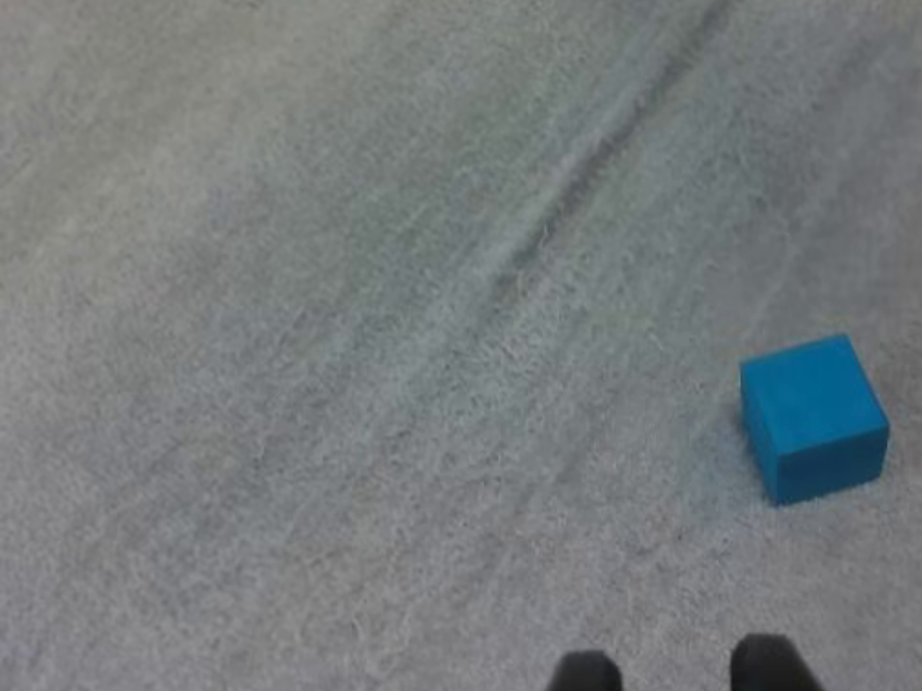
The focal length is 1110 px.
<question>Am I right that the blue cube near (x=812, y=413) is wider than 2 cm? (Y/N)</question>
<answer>Y</answer>
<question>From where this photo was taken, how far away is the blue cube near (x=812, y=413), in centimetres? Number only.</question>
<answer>38.0</answer>
